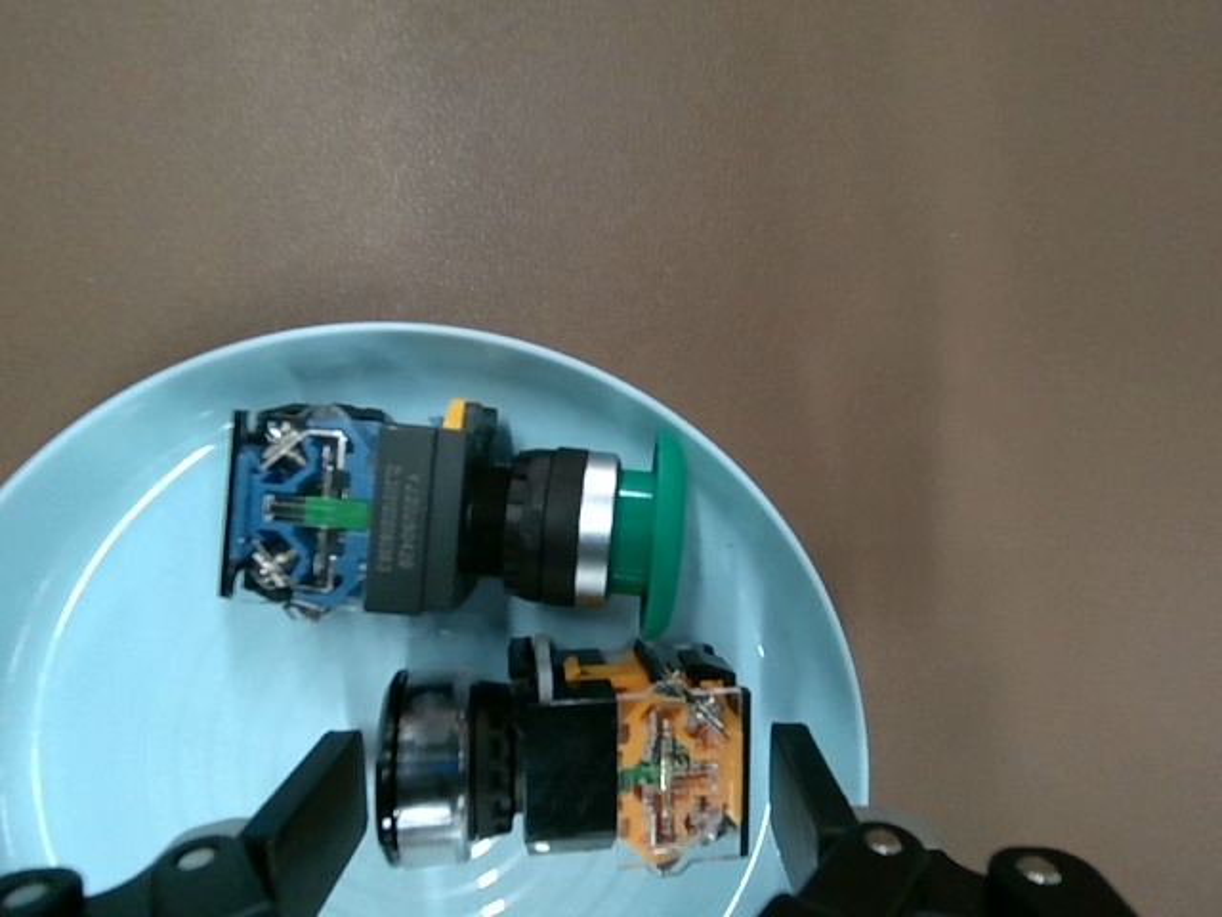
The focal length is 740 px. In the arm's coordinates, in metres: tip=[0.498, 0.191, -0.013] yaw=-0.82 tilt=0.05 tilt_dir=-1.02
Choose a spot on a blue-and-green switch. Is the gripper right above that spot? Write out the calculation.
Blue-and-green switch: pixel (449, 522)
Going straight down, the gripper lands at: (570, 746)
Error right in the image: about -0.019 m
Error up in the image: about 0.057 m
Image right, in the arm's axes = (cos(yaw), sin(yaw)) = (cos(-0.82), sin(-0.82)) = (0.682, -0.731)
Image up, in the arm's axes = (-sin(yaw), cos(yaw)) = (0.731, 0.682)
Move = error right * image right + error up * image up = -0.019 * (0.682, -0.731) + 0.057 * (0.731, 0.682) = (0.029, 0.053) m
Target = tip + move = (0.498, 0.191) + (0.029, 0.053) = (0.527, 0.244) m
Length of the move = sqrt(0.029^2 + 0.053^2) = 0.060 m
Lined up (within 0.02 m)? 0.060 >= 0.02, so no
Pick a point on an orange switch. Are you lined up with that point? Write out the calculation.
Orange switch: pixel (573, 767)
Going straight down, the gripper lands at: (570, 746)
Error right in the image: about 0.001 m
Error up in the image: about 0.013 m, after correcting for the viewing angle (in raw pixels, the point is below the landing spot)
Image right, in the arm's axes = (cos(yaw), sin(yaw)) = (cos(-0.82), sin(-0.82)) = (0.682, -0.731)
Image up, in the arm's axes = (-sin(yaw), cos(yaw)) = (0.731, 0.682)
Move = error right * image right + error up * image up = 0.001 * (0.682, -0.731) + 0.013 * (0.731, 0.682) = (0.010, 0.008) m
Target = tip + move = (0.498, 0.191) + (0.010, 0.008) = (0.508, 0.199) m
Length of the move = sqrt(0.010^2 + 0.008^2) = 0.013 m
Lined up (within 0.02 m)? 0.013 < 0.02, so yes
